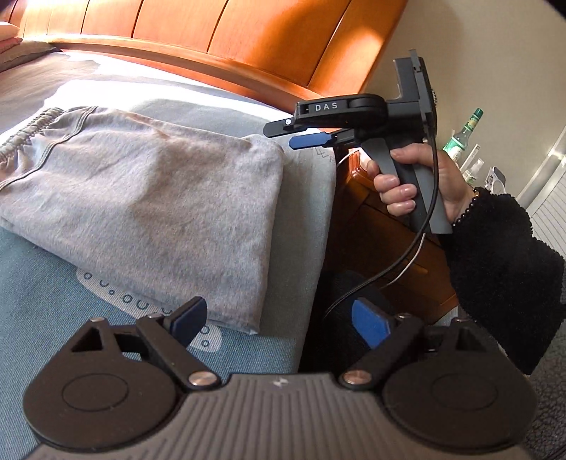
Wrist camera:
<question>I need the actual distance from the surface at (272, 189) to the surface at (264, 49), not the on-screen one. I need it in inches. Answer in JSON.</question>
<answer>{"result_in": 16.3}</answer>
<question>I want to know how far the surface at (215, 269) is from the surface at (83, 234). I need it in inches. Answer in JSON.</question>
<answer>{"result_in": 4.1}</answer>
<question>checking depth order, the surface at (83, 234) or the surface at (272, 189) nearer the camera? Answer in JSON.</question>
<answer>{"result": "surface at (83, 234)"}</answer>
